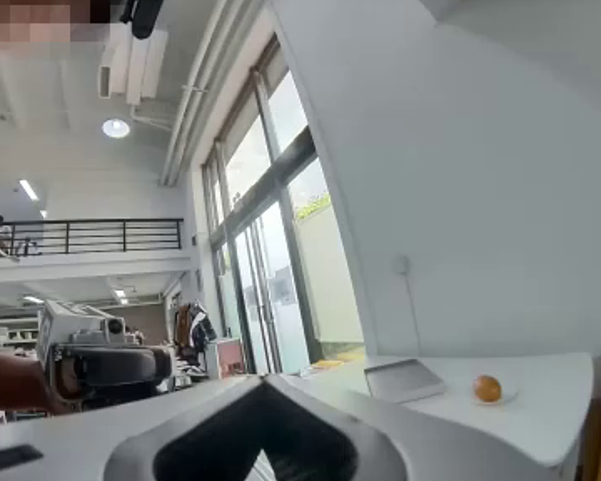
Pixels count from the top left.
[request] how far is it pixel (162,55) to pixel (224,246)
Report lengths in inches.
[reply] Around 121.5 in.
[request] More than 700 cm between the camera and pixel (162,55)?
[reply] no
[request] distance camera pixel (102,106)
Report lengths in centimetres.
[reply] Maybe 333.8 cm.
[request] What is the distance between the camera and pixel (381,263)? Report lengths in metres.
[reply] It's roughly 1.478 m from the lens.
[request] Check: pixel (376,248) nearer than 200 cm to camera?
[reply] yes
